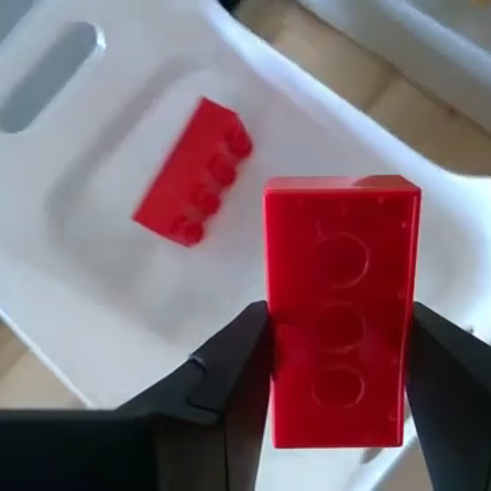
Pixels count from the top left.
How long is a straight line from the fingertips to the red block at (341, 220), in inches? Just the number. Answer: 1.3
